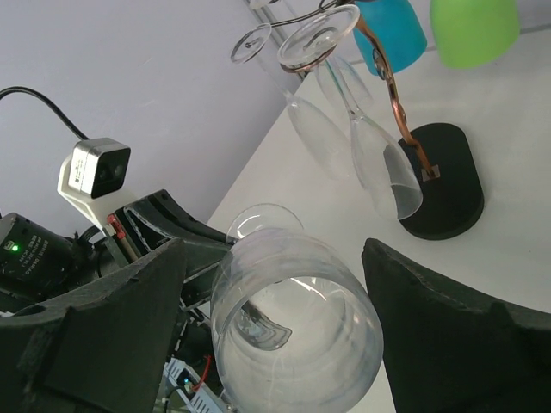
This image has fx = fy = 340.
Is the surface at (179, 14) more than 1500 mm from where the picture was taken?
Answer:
no
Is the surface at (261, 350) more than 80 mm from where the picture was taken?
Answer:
yes
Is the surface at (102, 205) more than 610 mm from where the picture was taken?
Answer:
no
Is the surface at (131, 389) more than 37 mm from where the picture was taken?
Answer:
yes
